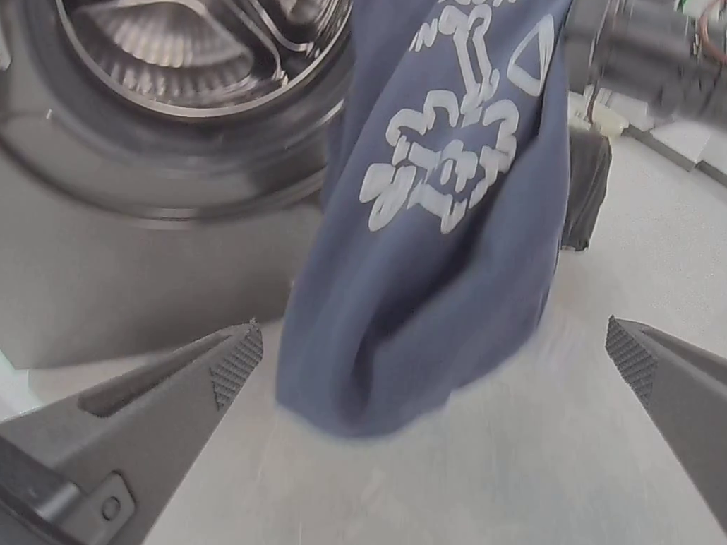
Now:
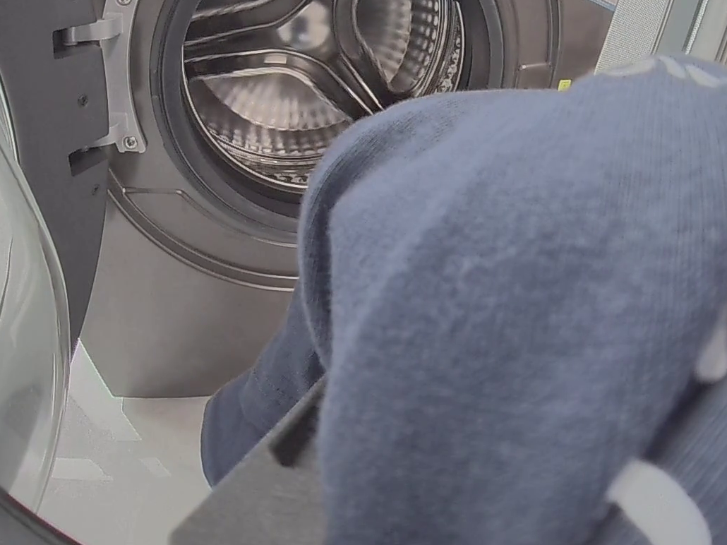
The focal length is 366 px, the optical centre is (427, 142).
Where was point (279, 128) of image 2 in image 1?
[173, 66]
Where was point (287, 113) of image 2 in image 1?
[181, 49]
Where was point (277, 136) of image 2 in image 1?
[171, 75]
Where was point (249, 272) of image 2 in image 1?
[135, 208]
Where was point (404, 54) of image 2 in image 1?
out of view
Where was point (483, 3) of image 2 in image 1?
out of view
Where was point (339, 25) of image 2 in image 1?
out of view
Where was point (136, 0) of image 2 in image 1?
out of view
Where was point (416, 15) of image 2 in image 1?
out of view
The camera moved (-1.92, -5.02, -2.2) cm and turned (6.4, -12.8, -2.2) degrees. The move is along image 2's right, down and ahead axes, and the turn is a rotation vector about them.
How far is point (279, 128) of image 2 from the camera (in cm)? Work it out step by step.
In image 1: (173, 66)
Lens distortion: too large to triangulate
Depth ~ 59.4 cm
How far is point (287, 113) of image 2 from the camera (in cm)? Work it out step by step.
In image 1: (181, 49)
Lens distortion: too large to triangulate
Depth ~ 59.4 cm
